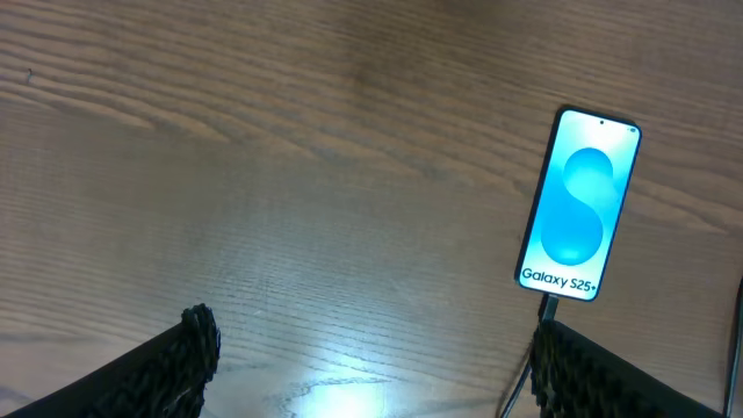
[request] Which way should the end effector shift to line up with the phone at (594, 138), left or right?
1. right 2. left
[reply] 1. right
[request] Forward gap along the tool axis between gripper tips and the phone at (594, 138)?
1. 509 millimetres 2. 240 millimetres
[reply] 2. 240 millimetres
